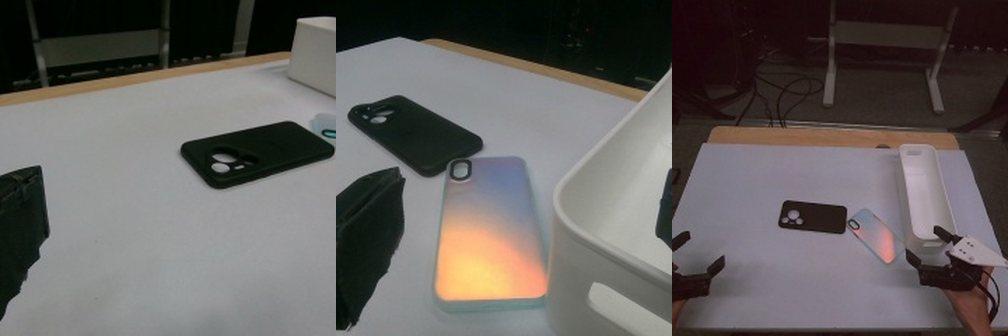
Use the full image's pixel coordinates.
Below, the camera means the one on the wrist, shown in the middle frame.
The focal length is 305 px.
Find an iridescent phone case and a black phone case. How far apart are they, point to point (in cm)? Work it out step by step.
Iridescent phone case: pixel (491, 228), depth ≈ 23.0 cm
Black phone case: pixel (413, 133), depth ≈ 32.3 cm
Gap across the image ≈ 11.8 cm
Depth gap = 32.3 - 23.0 = 9.3 cm
Total distance = √(gap across the image² + depth gap²) = √(11.8² + 9.3²) = 15.0 cm
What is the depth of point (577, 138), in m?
0.336
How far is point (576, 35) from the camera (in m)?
1.876
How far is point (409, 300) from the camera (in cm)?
18.6
